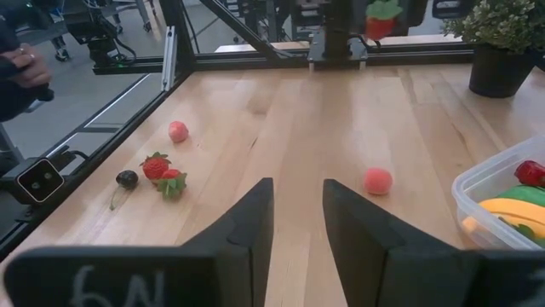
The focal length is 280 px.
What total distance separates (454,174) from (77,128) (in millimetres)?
2979

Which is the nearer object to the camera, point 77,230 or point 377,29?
point 377,29

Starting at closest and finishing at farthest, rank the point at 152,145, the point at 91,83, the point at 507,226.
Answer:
the point at 507,226, the point at 152,145, the point at 91,83

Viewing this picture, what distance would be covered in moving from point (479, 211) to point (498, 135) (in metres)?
0.22

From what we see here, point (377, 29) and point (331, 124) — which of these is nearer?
point (377, 29)

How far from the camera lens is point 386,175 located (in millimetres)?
305

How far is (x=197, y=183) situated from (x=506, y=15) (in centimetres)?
44.8

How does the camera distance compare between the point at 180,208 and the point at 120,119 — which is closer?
the point at 180,208

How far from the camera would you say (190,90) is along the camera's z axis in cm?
60.6

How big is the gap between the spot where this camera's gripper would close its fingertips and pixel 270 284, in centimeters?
16.8

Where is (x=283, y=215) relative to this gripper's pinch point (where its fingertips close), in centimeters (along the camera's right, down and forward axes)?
(0.3, 5.1, 19.6)

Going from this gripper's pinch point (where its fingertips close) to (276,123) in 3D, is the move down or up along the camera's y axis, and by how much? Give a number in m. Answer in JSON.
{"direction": "up", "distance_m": 0.068}

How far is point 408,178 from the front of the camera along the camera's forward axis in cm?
32.6

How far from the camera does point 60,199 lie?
1.199 feet

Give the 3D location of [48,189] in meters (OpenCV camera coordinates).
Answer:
(-0.289, 0.048, 0.354)

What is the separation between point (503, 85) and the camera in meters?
0.42

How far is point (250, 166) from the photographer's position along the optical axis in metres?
0.38

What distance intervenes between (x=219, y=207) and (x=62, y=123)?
3.12 metres

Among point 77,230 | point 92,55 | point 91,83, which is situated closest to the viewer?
point 77,230

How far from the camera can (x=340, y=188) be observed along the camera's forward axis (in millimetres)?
96

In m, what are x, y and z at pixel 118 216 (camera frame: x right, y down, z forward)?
(-0.185, 0.077, 0.332)

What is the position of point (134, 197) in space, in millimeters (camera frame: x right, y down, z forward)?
(-177, 58, 356)

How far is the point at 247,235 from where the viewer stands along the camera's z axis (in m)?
0.06

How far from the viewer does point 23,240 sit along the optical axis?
0.33m

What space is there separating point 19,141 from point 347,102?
3171 mm

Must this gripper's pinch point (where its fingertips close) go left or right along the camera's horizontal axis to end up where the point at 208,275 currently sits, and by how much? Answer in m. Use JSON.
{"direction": "left", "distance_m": 0.018}

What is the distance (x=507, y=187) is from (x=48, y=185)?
21.21 inches
